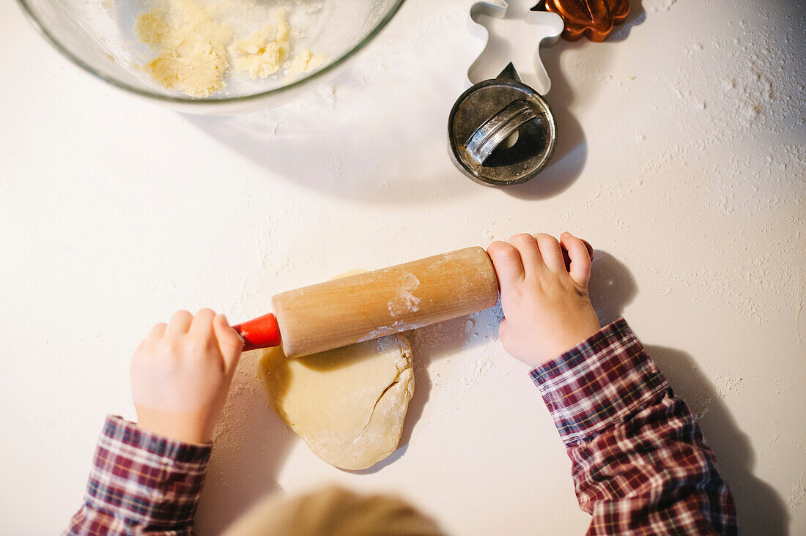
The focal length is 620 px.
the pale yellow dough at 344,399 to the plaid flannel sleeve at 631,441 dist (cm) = 18
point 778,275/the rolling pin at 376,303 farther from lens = point 778,275
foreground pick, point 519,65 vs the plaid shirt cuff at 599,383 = plaid shirt cuff at 599,383
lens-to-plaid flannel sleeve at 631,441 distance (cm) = 38
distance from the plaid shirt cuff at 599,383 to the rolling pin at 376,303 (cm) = 15
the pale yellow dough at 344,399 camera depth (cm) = 39
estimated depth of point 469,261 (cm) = 39
